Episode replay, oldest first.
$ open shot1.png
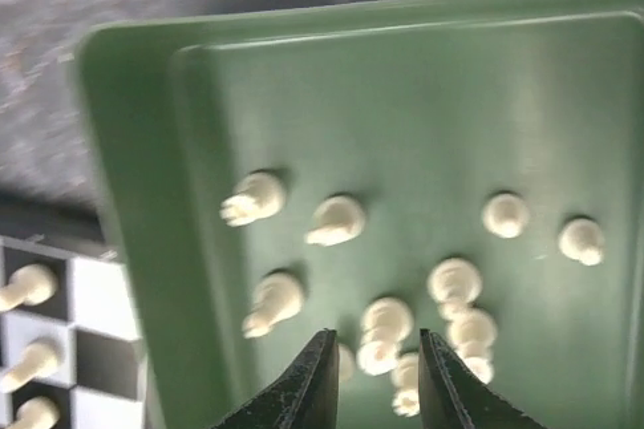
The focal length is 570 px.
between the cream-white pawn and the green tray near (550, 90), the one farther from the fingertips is the green tray.
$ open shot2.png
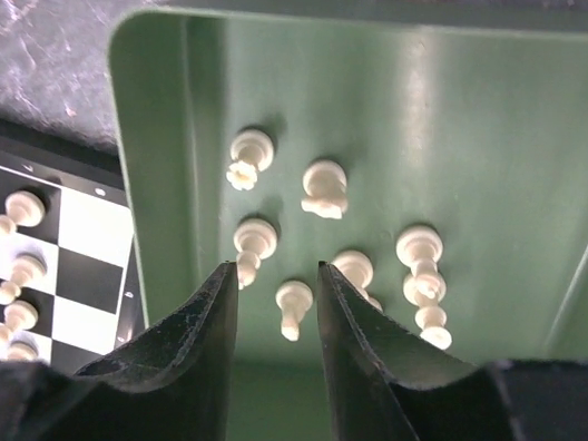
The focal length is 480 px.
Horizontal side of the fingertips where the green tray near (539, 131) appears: right
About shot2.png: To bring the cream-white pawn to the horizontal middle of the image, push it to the right.
